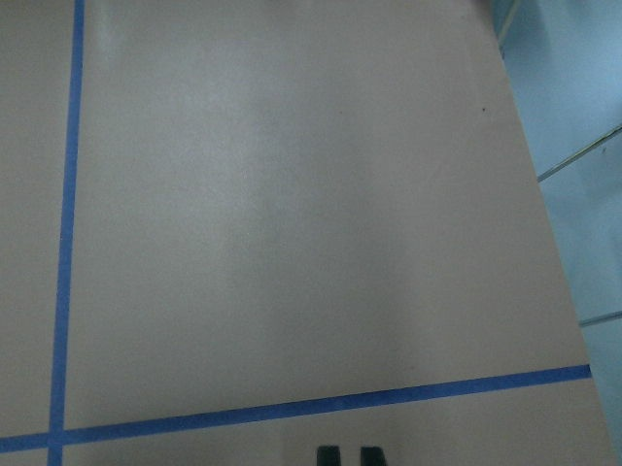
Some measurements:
less depth (the spot at pixel (231, 356) vs the spot at pixel (151, 112)): The spot at pixel (231, 356).
depth reading for the spot at pixel (308, 222): 37.1 cm.
the spot at pixel (559, 409) depth: 33.6 cm.
